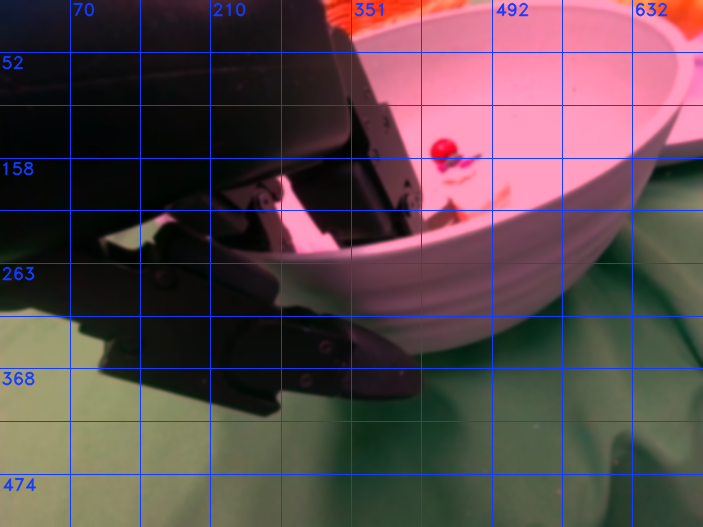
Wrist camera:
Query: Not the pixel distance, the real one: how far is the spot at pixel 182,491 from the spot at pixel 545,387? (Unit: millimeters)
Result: approximately 150 millimetres
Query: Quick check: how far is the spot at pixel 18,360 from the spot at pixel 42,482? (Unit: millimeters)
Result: approximately 101 millimetres
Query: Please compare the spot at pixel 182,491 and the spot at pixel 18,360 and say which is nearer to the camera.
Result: the spot at pixel 182,491
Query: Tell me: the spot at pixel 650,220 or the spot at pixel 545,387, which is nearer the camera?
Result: the spot at pixel 545,387
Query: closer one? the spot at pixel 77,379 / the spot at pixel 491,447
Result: the spot at pixel 491,447
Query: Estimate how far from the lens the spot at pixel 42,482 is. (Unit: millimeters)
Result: approximately 195 millimetres
